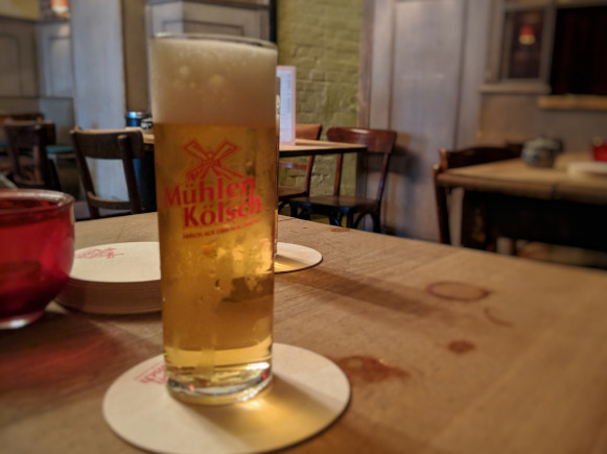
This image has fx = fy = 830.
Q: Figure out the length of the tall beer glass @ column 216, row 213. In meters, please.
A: around 0.154 meters
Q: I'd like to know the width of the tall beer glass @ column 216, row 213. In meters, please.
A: around 0.048 meters
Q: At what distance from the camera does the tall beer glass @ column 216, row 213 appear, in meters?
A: around 0.351 meters
